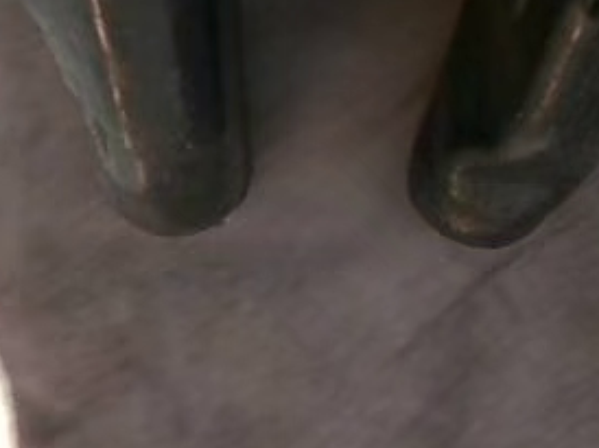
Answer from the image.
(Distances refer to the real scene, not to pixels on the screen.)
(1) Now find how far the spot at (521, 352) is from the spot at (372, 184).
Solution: approx. 2.5 cm
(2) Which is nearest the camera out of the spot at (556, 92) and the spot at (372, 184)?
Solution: the spot at (556, 92)
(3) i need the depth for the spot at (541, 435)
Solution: approx. 9.2 cm
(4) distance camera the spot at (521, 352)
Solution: approx. 9.4 cm
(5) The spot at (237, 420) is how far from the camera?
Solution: approx. 10.2 cm
